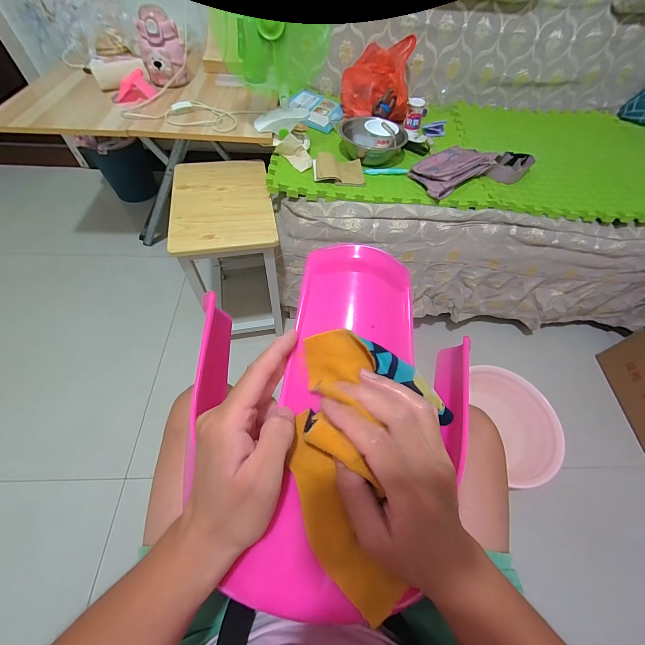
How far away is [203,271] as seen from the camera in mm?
1154

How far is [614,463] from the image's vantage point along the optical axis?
0.961 m

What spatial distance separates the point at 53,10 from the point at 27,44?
0.615ft

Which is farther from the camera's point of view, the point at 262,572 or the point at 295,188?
the point at 295,188

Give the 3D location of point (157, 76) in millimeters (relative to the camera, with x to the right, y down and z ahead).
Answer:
(-480, -715, 868)

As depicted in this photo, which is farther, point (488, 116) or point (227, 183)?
point (488, 116)

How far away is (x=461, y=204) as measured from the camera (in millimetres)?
762

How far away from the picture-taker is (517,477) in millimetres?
866

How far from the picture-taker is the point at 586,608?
0.974m

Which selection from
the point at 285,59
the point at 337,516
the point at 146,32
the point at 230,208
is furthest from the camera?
the point at 285,59

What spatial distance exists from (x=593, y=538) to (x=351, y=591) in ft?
4.243

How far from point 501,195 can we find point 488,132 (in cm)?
42.0

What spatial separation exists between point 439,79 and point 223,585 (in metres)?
1.442

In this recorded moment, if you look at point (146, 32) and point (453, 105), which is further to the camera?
point (453, 105)

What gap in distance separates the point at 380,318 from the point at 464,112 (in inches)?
46.54

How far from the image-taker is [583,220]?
0.787 meters

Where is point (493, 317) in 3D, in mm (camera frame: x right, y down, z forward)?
(625, -19, 1086)

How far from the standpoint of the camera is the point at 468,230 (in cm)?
77.1

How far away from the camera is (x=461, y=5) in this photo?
36.76 inches

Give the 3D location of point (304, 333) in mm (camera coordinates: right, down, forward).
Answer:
(-14, 9, 240)

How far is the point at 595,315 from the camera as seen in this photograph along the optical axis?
3.562 feet

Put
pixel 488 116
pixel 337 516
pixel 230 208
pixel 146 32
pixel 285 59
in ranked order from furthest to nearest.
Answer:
pixel 488 116
pixel 285 59
pixel 146 32
pixel 230 208
pixel 337 516

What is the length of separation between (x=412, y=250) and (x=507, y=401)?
0.565 m
